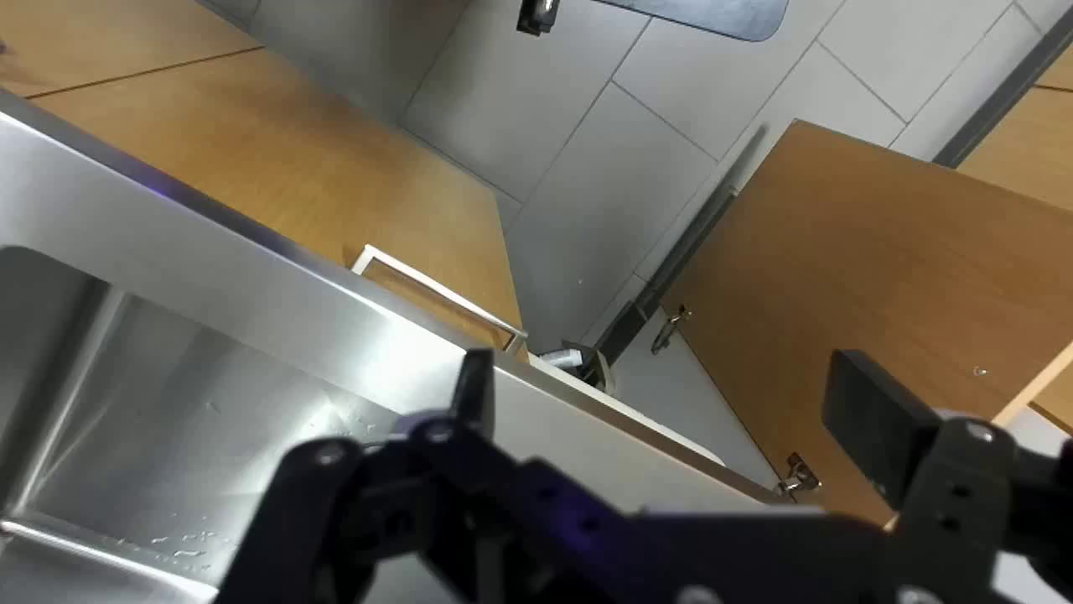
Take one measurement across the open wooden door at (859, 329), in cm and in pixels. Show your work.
True size ≈ 47.7 cm
Opposite edges: (765, 456), (972, 178)
Size in the image = sqrt((972 - 765)^2 + (456 - 178)^2) = 347 px
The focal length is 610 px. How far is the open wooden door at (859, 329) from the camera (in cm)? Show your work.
Distance = focal length * true size / size in the image = 610 * 47.7 / 347 = 83.9 cm
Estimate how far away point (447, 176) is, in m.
1.09
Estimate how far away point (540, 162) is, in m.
1.29
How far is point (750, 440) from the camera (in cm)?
97.0
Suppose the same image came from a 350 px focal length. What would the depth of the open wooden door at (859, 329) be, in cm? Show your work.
Distance = focal length * true size / size in the image = 350 * 47.7 / 347 = 48.1 cm
